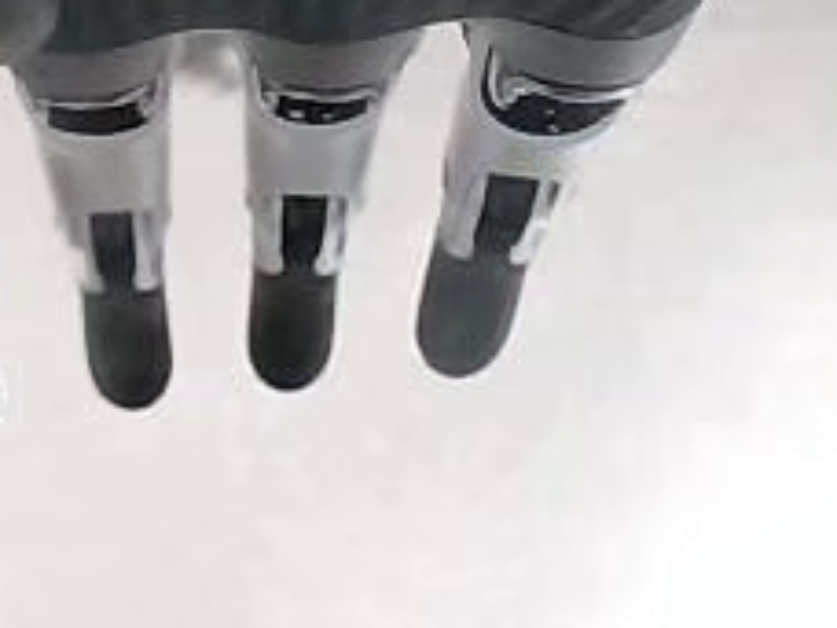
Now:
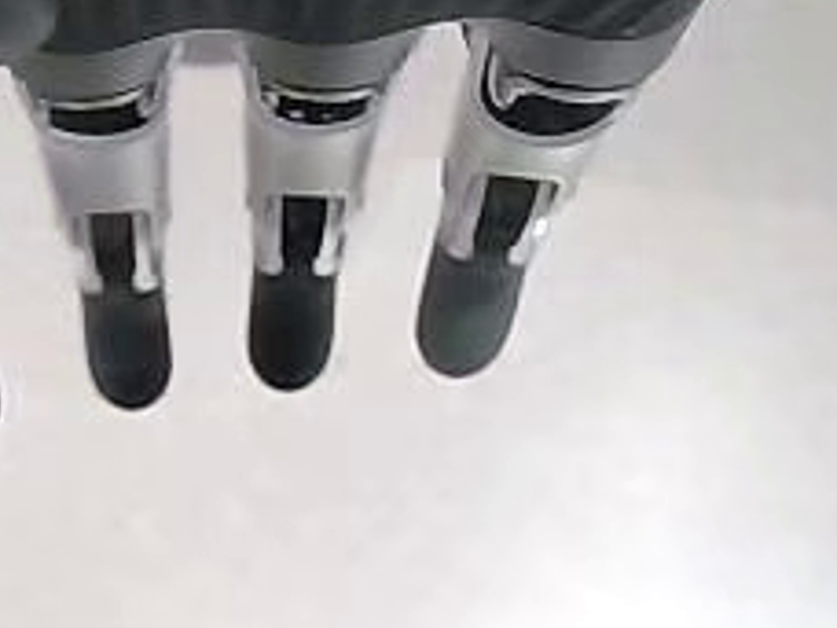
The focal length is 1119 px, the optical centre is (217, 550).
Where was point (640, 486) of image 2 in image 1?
[800, 349]
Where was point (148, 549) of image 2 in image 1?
[298, 487]
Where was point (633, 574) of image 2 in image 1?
[802, 442]
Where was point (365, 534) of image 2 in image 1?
[512, 441]
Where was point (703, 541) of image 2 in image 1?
out of view
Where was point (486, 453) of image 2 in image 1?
[629, 340]
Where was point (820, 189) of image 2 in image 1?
out of view
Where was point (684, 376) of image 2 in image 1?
out of view
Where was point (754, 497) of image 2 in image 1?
out of view
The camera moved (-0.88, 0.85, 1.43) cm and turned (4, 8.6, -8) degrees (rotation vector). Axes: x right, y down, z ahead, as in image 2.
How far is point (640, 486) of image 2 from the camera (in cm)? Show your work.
Same point in image 1: (800, 349)
Lens distortion: small
Without the rotation = (800, 349) rotated by (-4, -8.6, 8) degrees = (613, 505)
Disparity in x = 613 - 640 = -27 px
Pixels from centre = 613 - 217 = 396 px
Depth = (focal length × move right - pixels from centre × move ahead) / disparity = (1119 × (-0.88) - 396 × 1.43) / (-27) = (-984.72 - 566.28) / (-27) = -1551 / (-27) = 57.4 cm
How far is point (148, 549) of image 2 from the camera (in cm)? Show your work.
Same point in image 1: (298, 487)
Lens distortion: small
Without the rotation = (298, 487) rotated by (-4, -8.6, 8) degrees = (133, 565)
Disparity in y = 565 - 549 = 16 px
Pixels from centre = 565 - 550 = 15 px
Depth = (focal length × move down - pixels from centre × move ahead) / disparity = (1119 × 0.85 - 15 × 1.43) / 16 = (951.15 - 21.45) / 16 = 929.7 / 16 = 58.1 cm
